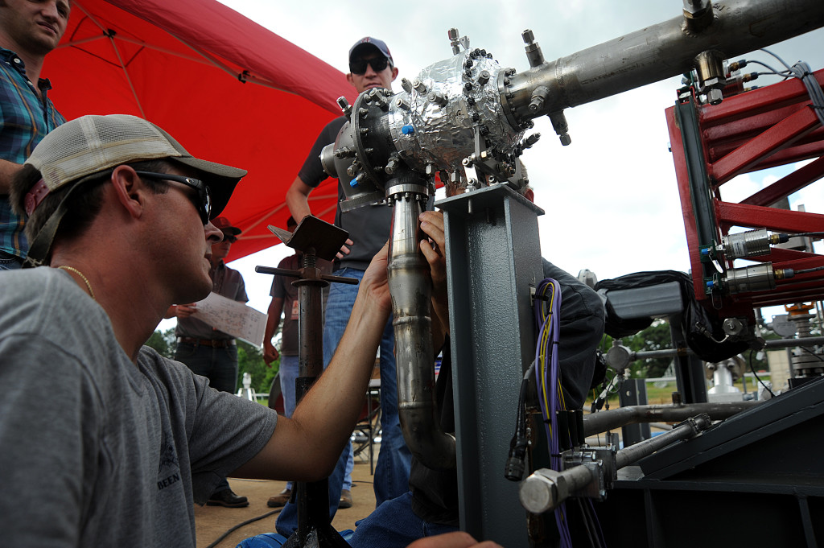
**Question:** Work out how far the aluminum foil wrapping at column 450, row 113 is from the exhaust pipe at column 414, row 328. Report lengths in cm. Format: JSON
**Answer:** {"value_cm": 43}

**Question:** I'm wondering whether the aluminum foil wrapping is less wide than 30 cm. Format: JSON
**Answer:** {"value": true}

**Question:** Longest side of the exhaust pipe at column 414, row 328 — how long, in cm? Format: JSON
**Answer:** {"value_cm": 57}

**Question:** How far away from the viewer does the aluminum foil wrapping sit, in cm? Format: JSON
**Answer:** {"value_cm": 128}

